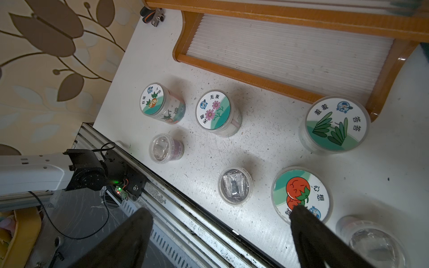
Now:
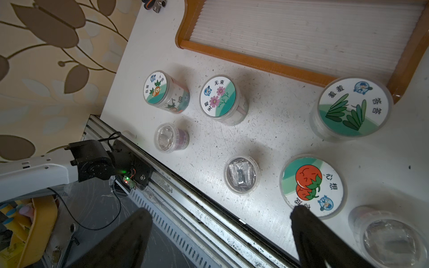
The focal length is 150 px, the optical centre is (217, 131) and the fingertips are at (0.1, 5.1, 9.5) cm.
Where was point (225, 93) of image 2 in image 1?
[220, 107]
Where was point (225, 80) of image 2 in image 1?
[220, 94]
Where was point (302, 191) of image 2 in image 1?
[292, 202]
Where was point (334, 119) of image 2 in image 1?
[320, 135]
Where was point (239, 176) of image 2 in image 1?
[232, 187]
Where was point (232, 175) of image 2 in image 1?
[226, 186]
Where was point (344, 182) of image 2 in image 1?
[330, 193]
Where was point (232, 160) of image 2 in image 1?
[226, 171]
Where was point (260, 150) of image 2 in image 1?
[253, 162]
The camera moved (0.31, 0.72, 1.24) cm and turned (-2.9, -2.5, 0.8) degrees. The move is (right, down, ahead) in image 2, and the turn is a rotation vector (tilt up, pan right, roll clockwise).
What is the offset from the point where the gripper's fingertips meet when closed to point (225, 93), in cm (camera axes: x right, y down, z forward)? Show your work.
Same point in image 1: (220, 107)
Lens distortion: small
With the camera's turn undone = (220, 107) rotated by (2.9, 2.5, -0.8) degrees = (226, 99)
Disparity in y = 99 - 93 = 6 px, too small to triangulate
Estimated depth ≈ 28.6 cm
Right of the camera ≈ 1.4 cm
Down from the camera ≈ -6.7 cm
Offset = (right, down, depth) - fingertips = (1.4, -6.7, 28.6) - (0.1, 5.1, 9.5) = (1.3, -11.8, 19.1) cm
Between the fingers? no
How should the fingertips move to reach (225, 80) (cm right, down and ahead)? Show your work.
Same point in image 1: (220, 94)
Lens distortion: small
With the camera's turn undone = (220, 94) rotated by (2.9, 2.5, -0.8) degrees = (226, 86)
Disparity in y = 86 - 80 = 6 px, too small to triangulate
Estimated depth ≈ 28.9 cm
Right of the camera ≈ 1.5 cm
Down from the camera ≈ -9.2 cm
Offset = (right, down, depth) - fingertips = (1.5, -9.2, 28.9) - (0.1, 5.1, 9.5) = (1.4, -14.3, 19.4) cm
Between the fingers? no
